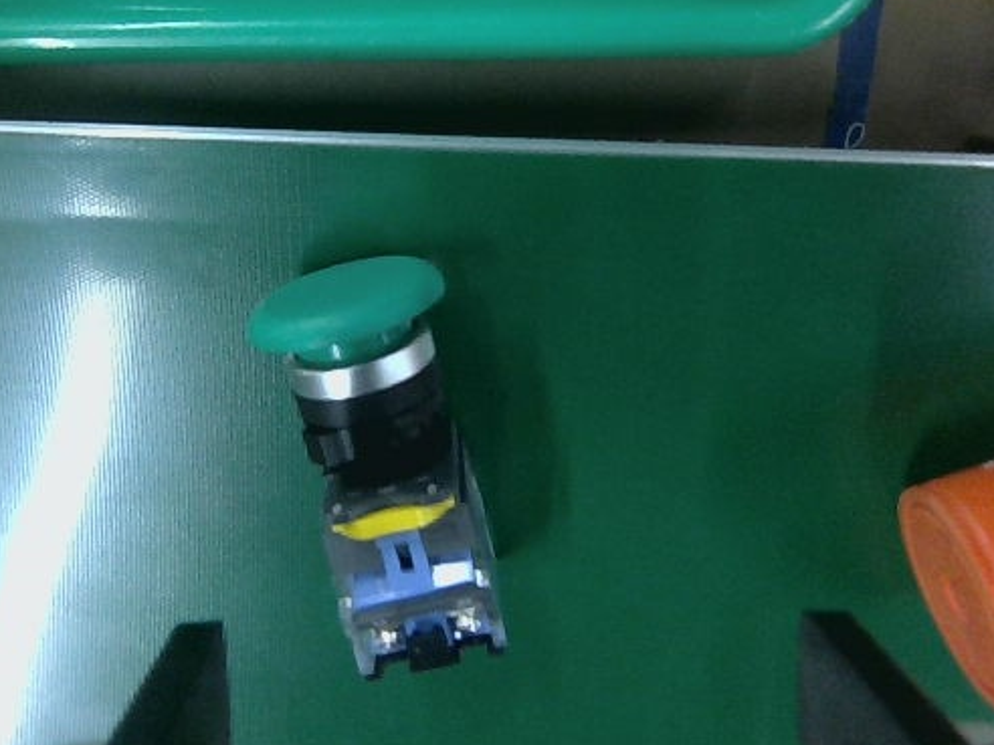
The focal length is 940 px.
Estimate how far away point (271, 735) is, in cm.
22.2
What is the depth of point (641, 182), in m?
0.191
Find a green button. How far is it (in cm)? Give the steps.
Location: (344, 313)
Opposite edges: (249, 338), (443, 289)
Span in pixels = sqrt((443 - 249)**2 + (338 - 289)**2) = 200 px
True span ~ 3.9 cm
Depth = focal length * true span / span in pixels = 940 * 3.9 / 200 = 18.3 cm
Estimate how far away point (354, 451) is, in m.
0.182
